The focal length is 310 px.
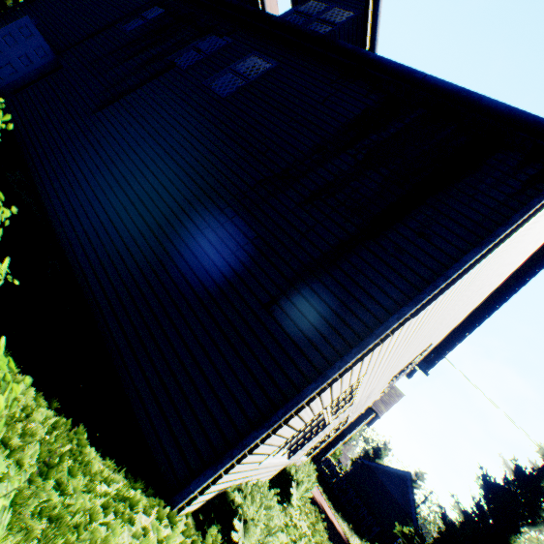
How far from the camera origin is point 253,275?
15.0 feet

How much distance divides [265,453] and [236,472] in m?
0.51

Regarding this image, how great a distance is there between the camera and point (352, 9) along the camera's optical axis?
336 inches

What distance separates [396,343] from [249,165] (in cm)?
399

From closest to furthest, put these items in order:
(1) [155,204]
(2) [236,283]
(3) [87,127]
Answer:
(2) [236,283], (1) [155,204], (3) [87,127]

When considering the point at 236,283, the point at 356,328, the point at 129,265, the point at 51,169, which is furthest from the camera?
the point at 51,169

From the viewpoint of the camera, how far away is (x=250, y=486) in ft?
14.8

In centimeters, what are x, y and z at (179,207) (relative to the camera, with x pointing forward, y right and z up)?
(560, -167, 115)

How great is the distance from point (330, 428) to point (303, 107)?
7717 millimetres

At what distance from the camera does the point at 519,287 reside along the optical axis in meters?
10.4

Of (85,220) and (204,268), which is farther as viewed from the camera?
(85,220)

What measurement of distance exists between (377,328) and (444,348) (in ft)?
34.6

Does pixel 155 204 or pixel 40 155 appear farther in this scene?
pixel 40 155

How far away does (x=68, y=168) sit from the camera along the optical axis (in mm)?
6877

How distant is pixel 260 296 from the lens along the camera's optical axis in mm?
4370

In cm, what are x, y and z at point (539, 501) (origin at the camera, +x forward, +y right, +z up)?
(1788, 1560, -1345)

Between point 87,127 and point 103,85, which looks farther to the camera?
point 103,85

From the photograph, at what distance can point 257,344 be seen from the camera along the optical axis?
4014 millimetres

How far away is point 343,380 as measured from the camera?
3870mm

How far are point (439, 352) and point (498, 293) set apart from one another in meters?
3.07

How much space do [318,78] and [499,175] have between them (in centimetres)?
418

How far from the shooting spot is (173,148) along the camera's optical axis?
6.53 meters

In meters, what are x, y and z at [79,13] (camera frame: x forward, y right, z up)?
(12.00, -7.30, 9.80)
